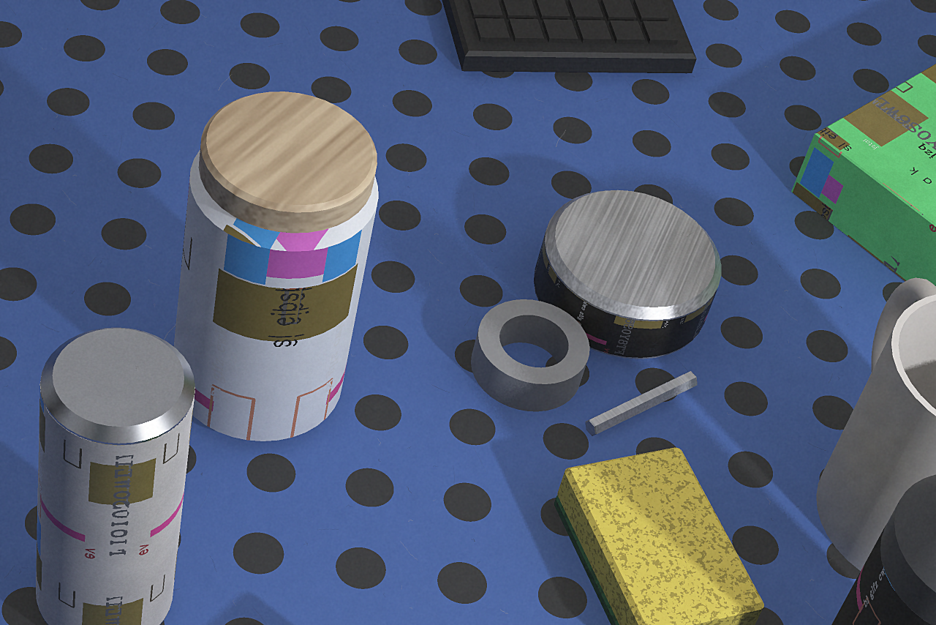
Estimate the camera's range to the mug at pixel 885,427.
79.6 cm
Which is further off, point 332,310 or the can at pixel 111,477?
point 332,310
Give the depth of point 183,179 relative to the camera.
93.4 cm
